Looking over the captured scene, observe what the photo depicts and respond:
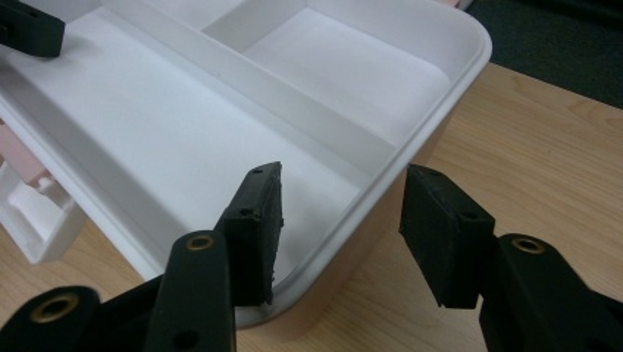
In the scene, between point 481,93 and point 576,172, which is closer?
point 576,172

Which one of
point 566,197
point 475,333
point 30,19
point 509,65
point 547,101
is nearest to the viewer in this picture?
point 30,19

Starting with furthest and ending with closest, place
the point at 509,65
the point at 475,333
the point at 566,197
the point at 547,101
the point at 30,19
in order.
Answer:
the point at 509,65, the point at 547,101, the point at 566,197, the point at 475,333, the point at 30,19

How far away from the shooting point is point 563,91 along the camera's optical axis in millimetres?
290

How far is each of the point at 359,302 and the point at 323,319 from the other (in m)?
0.024

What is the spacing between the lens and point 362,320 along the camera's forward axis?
0.646 ft

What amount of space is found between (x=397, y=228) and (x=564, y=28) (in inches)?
62.86

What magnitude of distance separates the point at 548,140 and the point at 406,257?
0.541 ft

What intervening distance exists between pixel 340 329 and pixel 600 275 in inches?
6.82

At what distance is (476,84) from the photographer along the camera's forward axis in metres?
0.299

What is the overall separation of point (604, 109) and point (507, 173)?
0.122m

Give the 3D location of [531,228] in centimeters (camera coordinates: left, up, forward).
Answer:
(-15.6, -3.7, 22.4)

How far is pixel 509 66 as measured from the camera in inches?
47.06

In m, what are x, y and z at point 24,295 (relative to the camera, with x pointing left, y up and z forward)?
(0.190, -0.079, 0.210)

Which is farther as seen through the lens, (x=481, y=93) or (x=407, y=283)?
(x=481, y=93)

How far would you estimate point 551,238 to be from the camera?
0.722 feet

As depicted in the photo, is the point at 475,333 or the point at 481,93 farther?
the point at 481,93

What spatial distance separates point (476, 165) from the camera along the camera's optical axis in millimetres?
253

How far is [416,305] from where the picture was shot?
0.200 m

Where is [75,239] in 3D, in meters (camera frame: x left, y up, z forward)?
(0.171, -0.047, 0.230)

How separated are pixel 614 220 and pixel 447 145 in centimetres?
12.3

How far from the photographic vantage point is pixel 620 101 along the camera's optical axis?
42.93 inches

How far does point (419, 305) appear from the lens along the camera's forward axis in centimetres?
20.0
